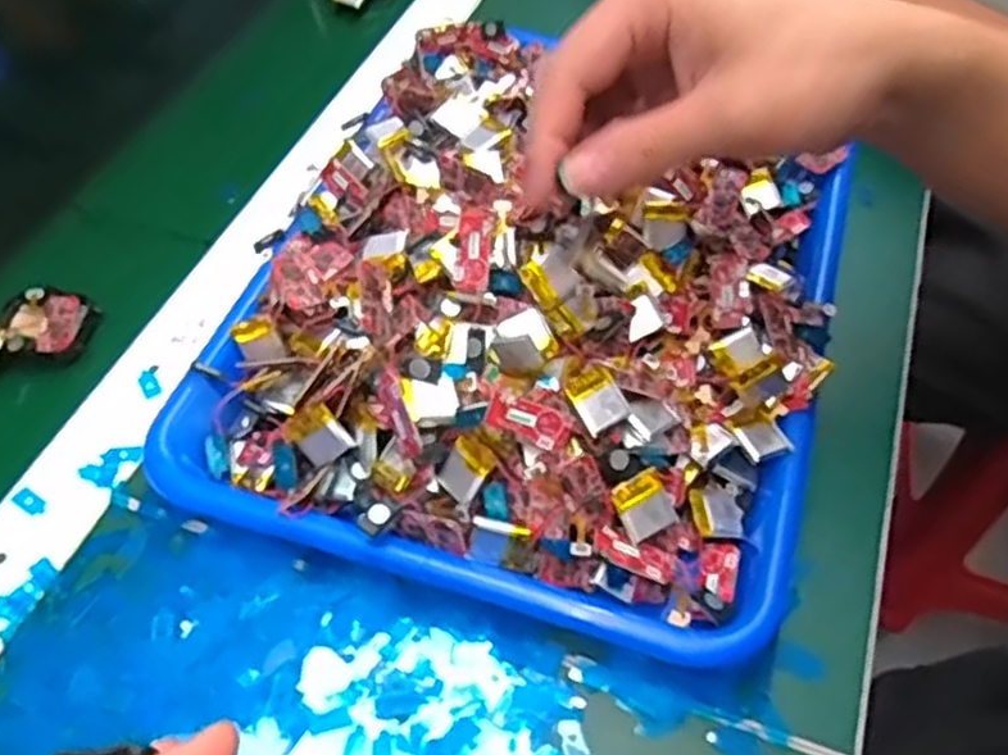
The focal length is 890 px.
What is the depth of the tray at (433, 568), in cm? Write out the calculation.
Edge pixels: (147, 433), (815, 433)
Actual span ≈ 29.6 cm
Span in pixels = 815 − 147 = 668 px
Distance = focal length × actual span ÷ span in pixels = 890 × 29.6 ÷ 668 = 39.4 cm
